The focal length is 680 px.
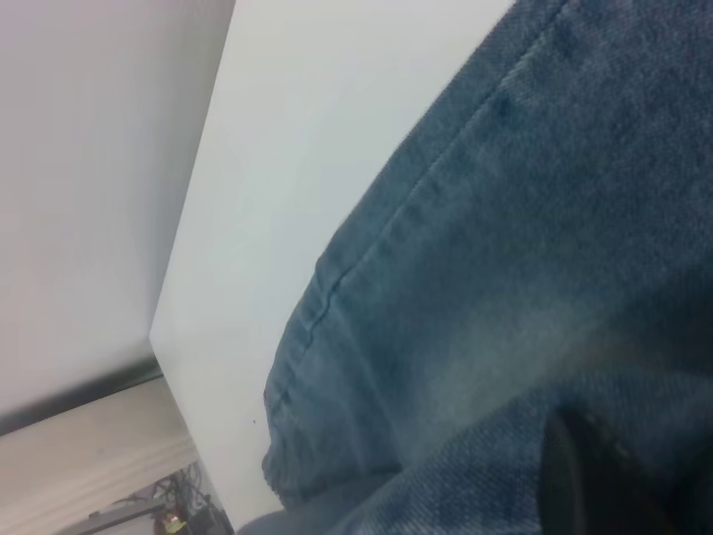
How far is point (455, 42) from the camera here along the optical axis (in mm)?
197

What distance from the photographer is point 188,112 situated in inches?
17.89

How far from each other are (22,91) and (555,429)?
0.35 meters

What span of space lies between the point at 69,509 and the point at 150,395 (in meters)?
0.18

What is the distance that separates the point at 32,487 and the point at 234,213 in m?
0.63

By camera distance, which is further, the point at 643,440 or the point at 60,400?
the point at 60,400

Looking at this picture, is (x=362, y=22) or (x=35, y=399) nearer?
(x=362, y=22)

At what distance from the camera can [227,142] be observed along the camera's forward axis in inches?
15.14

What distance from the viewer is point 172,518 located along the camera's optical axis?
2.18 meters

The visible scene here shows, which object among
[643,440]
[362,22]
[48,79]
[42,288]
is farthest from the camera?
[42,288]

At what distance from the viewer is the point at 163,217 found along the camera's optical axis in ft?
1.89

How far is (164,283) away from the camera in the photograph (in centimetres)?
69.7

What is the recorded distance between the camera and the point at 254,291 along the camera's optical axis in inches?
17.39

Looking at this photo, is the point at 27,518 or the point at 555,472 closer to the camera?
the point at 555,472

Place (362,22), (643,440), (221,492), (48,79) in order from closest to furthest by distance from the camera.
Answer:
(643,440) < (362,22) < (48,79) < (221,492)

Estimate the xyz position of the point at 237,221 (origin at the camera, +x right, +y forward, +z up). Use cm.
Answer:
(-7.0, 42.0, 3.2)

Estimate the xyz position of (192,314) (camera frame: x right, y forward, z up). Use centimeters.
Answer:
(-14.6, 62.9, -3.9)

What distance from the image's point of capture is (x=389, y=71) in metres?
0.23

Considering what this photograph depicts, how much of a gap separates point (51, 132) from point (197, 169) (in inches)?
3.57

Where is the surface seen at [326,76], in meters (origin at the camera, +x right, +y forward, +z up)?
(-0.009, 0.264, 0.077)

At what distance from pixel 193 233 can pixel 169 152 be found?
68 mm

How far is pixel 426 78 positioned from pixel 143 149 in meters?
0.31

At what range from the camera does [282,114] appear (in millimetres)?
308
